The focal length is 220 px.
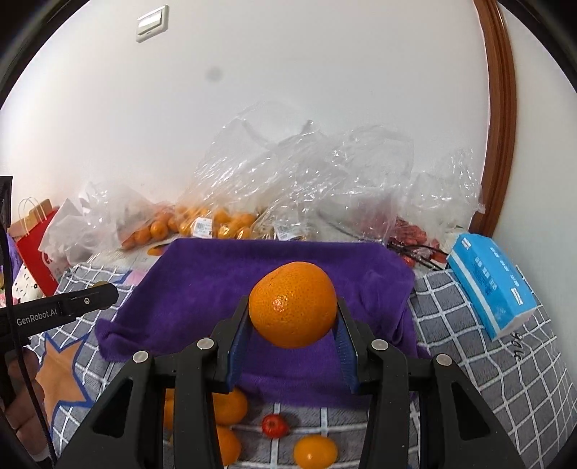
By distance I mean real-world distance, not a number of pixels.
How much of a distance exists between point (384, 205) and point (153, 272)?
343 mm

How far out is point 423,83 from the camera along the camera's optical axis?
0.300 meters

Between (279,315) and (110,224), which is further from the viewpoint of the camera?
(110,224)

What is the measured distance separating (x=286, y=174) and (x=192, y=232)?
21.0 centimetres

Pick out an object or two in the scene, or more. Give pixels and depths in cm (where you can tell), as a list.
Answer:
- small orange (315,451)
- small red fruit (275,425): 13.7 cm
- blue tissue pack (494,285)
- red paper bag (34,242)

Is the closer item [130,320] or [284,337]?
[284,337]

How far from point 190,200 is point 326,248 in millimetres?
280

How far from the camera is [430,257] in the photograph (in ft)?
1.027

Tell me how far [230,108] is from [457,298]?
50.0 centimetres

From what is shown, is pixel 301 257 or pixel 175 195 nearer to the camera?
pixel 301 257

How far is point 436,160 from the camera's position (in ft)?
1.260

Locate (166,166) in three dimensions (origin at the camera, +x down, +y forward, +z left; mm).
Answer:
(-182, 428, 288)

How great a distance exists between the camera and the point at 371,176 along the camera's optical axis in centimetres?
23.7

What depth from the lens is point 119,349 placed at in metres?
0.171

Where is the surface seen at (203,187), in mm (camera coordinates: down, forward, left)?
(-110, 381, 166)

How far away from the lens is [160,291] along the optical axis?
0.270 metres

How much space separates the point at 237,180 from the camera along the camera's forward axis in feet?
1.239

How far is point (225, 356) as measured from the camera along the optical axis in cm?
6.9
